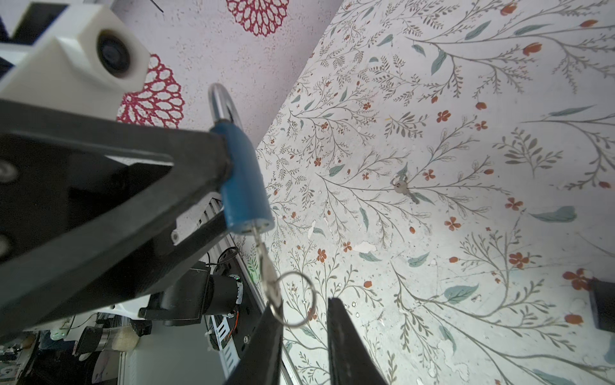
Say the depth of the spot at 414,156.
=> Approx. 29.4cm
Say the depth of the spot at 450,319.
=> Approx. 21.3cm
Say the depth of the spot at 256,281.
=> Approx. 40.6cm
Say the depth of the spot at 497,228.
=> Approx. 21.3cm
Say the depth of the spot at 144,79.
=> Approx. 13.3cm
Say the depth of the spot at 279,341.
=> Approx. 7.5cm
